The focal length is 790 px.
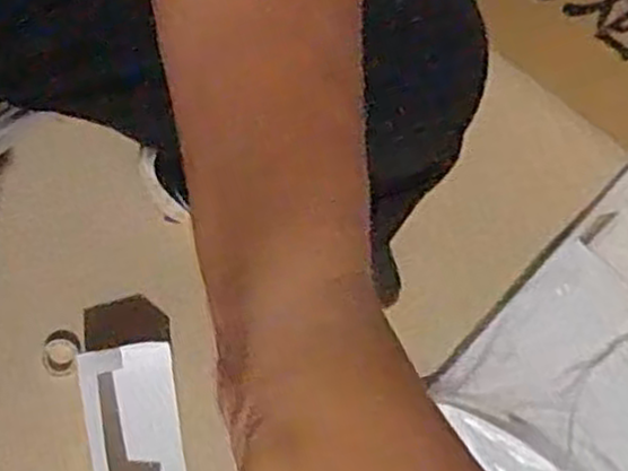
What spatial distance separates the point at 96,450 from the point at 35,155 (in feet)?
0.969

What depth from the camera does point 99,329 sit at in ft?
2.467

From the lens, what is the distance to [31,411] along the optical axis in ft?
2.383

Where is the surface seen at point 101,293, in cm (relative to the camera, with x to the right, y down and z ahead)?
(-21.3, 5.8, 76.3)

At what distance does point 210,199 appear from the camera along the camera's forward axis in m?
0.246

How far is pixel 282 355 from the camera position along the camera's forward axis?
20.5 cm

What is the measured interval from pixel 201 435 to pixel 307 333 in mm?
582

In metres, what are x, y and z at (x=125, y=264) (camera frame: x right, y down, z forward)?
(-0.190, 0.030, 0.772)

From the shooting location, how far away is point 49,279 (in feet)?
2.476

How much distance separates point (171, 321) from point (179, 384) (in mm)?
59

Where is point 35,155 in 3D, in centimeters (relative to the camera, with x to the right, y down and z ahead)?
(-28.4, -8.0, 76.1)

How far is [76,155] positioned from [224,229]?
1.916ft

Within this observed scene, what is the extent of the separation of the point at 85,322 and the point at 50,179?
149 millimetres

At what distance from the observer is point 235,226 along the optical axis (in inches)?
8.97

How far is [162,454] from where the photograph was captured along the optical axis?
2.449ft

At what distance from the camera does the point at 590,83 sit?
90.6cm

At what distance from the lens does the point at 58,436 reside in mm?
731
